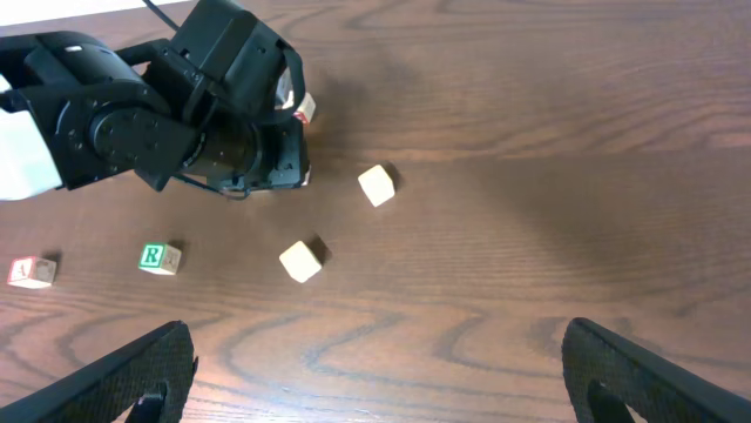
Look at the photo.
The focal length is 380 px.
If someone pokes the left side of the cube near (160, 256) from the camera's perspective, does it slide farther or closer with respect to the block near (298, 259)?
Closer
Starting at the block near (298, 259) in the picture, which direction, left or right, leads horizontally to the cube near (160, 256)?
Left
